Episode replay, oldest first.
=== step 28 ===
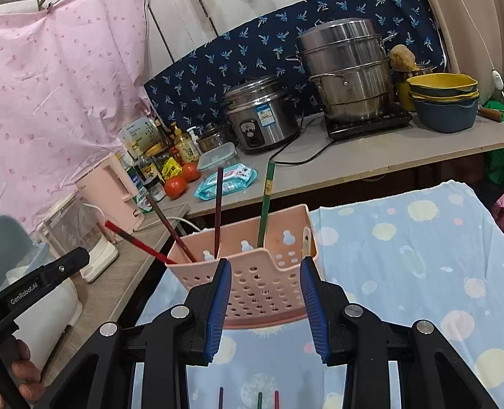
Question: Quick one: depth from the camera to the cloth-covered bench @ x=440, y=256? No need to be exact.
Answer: 0.28m

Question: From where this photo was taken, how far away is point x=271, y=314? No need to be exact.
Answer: 0.31m

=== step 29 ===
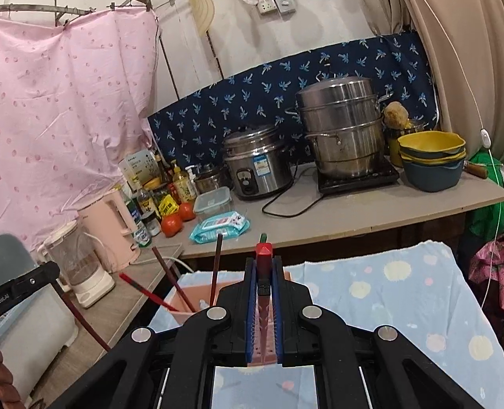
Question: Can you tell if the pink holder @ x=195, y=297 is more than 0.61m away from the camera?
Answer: no

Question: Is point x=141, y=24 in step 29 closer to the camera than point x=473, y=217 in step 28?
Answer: no

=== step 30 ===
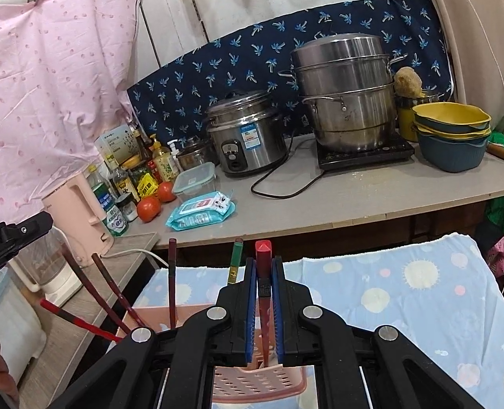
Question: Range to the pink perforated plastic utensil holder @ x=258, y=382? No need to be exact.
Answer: 0.21m

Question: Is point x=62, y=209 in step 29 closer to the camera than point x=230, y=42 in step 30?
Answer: yes

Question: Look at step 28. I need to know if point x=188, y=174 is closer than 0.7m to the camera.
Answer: no

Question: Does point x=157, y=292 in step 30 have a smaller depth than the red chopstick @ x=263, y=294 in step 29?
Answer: no

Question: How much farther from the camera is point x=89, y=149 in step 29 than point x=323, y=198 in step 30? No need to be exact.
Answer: 0.29m

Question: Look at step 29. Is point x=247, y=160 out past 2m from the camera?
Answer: no

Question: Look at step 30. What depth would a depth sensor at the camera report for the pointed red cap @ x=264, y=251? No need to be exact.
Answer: 0.11m

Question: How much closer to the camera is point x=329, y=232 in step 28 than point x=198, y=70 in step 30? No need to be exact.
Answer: 0.47m

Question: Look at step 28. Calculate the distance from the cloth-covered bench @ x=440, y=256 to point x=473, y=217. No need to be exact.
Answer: 0.12m

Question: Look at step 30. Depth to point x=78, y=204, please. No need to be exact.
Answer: 0.55m

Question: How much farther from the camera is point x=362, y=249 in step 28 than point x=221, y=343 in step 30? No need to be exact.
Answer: 0.30m

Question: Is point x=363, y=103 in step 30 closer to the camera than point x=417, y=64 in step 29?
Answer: yes

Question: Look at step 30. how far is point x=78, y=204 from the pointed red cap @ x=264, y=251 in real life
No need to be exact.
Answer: 0.65m

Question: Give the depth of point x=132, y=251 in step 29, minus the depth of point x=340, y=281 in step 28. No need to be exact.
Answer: 0.40m

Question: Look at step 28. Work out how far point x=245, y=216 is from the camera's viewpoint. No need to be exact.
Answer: 0.67m

